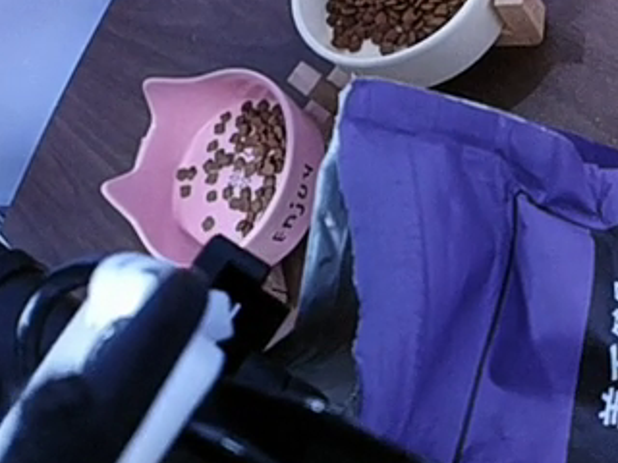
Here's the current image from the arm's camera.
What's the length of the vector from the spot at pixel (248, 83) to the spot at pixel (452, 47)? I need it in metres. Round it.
Around 0.13 m
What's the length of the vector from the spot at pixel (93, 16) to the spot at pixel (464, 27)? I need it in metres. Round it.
Around 0.44 m
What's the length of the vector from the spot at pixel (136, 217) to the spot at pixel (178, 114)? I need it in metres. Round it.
Around 0.07 m
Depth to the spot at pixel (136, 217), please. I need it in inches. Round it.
Around 16 in
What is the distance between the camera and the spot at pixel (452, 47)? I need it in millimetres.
Around 326 mm
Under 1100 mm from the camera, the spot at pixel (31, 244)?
Yes
